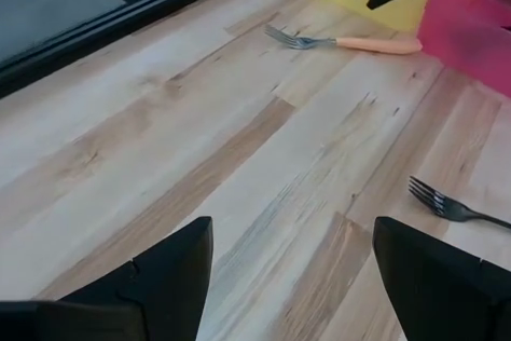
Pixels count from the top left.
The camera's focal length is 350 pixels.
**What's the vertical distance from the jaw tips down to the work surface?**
~150mm.

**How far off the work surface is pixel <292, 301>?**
~0mm.

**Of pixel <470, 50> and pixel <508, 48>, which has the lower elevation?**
Pixel <470, 50>.

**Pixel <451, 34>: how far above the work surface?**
~36mm.

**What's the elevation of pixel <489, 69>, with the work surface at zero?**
~19mm.

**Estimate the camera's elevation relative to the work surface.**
~247mm.

